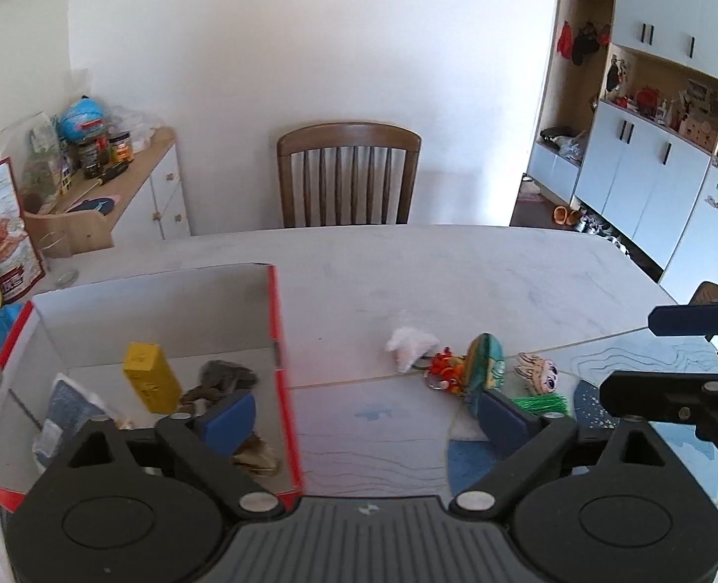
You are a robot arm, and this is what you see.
the yellow carton at (150, 376) observed depth	10.7 inches
further back: the wooden chair at (356, 174) or the point at (190, 15)	the wooden chair at (356, 174)
the table at (471, 273) range from camera	20.5 inches
the wooden chair at (356, 174) to the bright green tuft at (540, 403) dist	39.1 inches
distance camera to the small face-printed pouch at (537, 371)	13.5 inches
the bright green tuft at (540, 403) depth estimate	12.4 inches
Distance (the blue-white packet at (71, 411), the point at (672, 378))	15.9 inches
